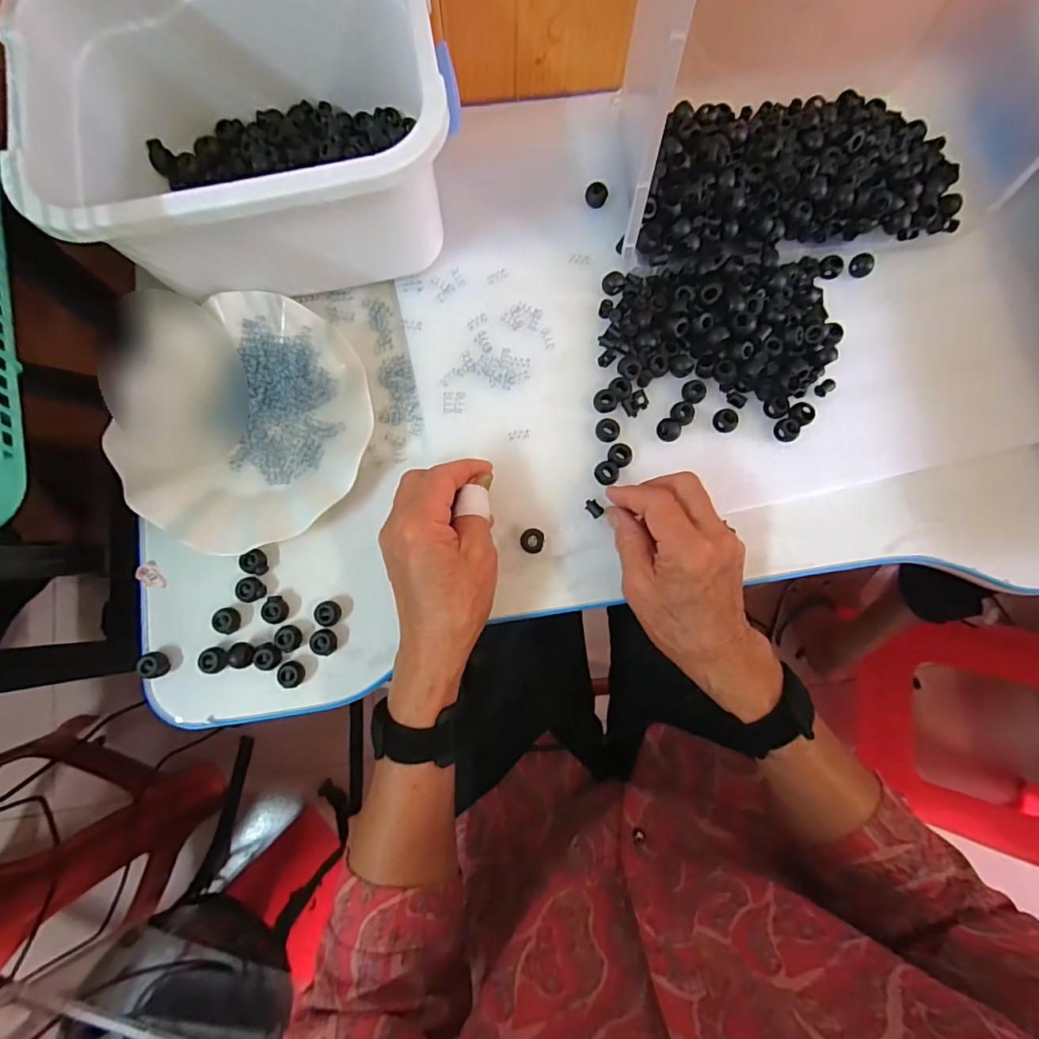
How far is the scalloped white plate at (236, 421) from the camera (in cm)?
35.8
